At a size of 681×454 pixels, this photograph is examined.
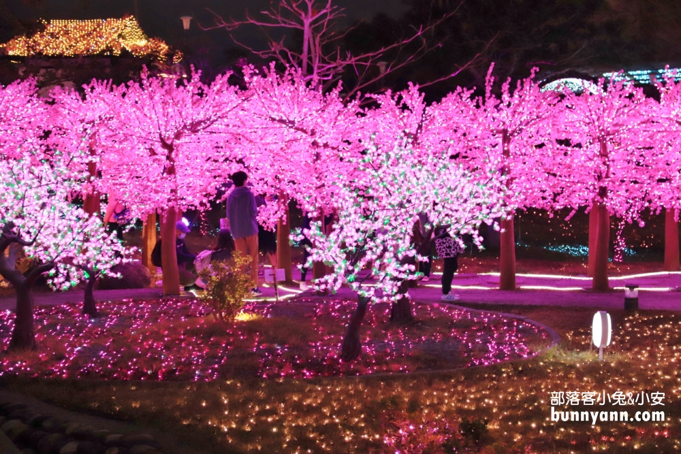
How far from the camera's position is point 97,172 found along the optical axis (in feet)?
56.7

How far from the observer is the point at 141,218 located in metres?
14.5

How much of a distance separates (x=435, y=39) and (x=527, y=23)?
2.80 metres

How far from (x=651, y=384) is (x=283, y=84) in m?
10.0

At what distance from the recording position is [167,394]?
7113 mm

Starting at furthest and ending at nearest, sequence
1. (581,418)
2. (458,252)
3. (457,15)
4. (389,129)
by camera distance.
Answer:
(457,15)
(389,129)
(458,252)
(581,418)

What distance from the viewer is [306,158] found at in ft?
49.4

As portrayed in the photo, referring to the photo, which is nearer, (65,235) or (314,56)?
(65,235)

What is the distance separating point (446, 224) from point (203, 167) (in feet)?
21.4

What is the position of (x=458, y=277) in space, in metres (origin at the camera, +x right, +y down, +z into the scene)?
(2.64, 1.13, 17.23)

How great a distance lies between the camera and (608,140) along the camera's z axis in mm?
14555

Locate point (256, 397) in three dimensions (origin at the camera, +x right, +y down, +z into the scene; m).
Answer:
(-0.77, 1.56, 7.06)

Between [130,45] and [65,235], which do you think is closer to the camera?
[65,235]

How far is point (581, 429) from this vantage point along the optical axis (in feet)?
19.9

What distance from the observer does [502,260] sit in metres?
14.7

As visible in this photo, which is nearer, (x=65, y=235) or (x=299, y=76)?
(x=65, y=235)

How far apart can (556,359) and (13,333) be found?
6124mm

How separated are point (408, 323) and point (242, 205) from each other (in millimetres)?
3890

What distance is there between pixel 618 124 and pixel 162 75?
16.4 m

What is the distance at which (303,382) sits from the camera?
7.54 m

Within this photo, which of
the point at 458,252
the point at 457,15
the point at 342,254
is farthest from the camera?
the point at 457,15

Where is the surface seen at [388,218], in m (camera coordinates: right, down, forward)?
(0.54, -0.10, 8.68)

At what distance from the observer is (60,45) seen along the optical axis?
93.2 feet
